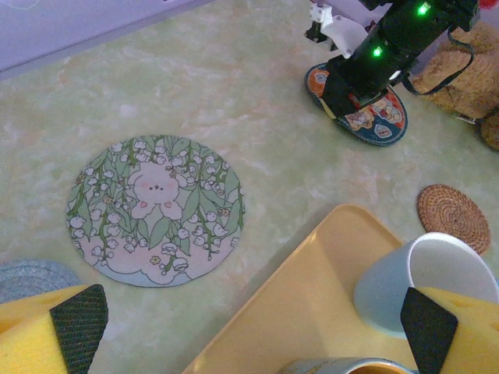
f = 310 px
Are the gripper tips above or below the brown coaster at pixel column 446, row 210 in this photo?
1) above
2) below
2

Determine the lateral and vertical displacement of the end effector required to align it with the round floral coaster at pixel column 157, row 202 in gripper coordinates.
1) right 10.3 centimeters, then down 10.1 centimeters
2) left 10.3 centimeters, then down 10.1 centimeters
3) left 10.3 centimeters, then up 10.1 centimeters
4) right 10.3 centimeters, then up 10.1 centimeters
2

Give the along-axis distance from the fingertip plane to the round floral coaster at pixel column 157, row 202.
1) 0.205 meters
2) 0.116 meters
1

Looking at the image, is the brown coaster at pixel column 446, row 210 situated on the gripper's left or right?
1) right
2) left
1

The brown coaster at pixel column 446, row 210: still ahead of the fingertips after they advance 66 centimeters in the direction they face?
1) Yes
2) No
2

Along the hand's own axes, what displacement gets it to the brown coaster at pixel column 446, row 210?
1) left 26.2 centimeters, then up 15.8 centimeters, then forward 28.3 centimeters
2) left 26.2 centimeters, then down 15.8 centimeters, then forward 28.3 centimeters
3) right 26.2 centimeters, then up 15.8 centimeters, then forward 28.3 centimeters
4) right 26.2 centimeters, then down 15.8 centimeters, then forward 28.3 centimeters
4

